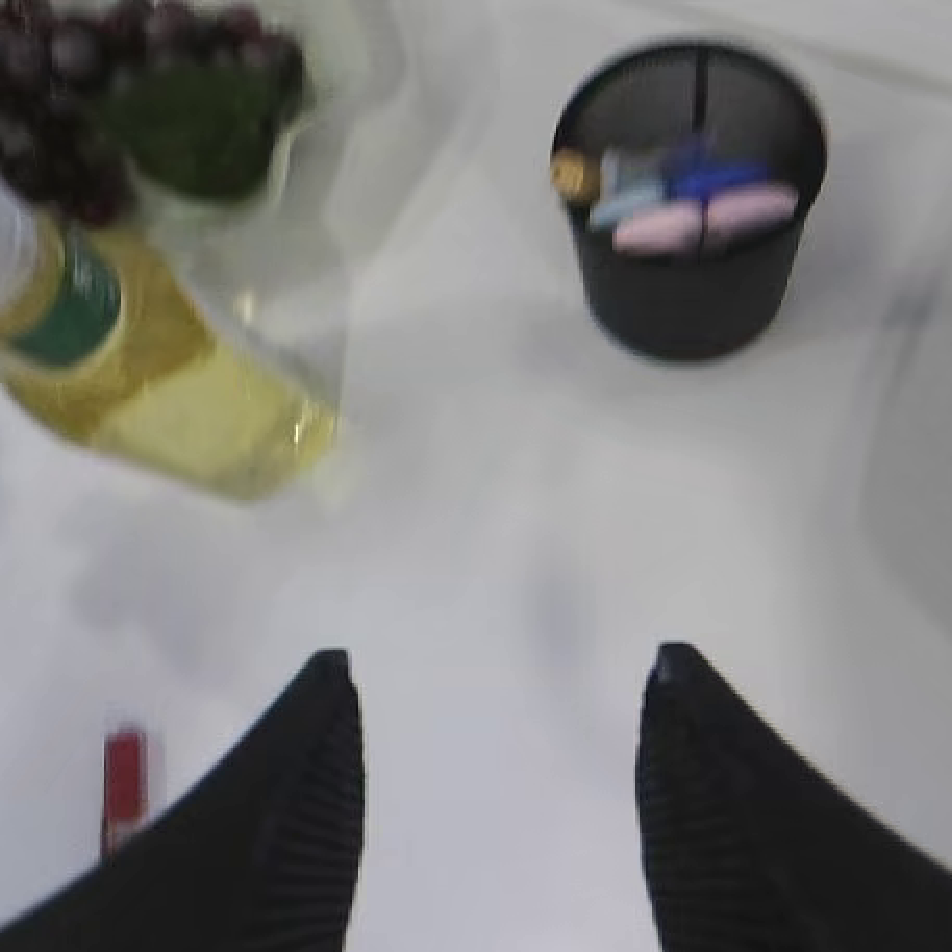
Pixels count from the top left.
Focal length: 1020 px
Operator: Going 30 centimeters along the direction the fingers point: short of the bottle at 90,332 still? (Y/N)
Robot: N.
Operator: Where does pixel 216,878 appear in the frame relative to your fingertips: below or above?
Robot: Below.
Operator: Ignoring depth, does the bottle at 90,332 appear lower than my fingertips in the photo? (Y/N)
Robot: N.
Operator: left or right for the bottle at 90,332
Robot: left
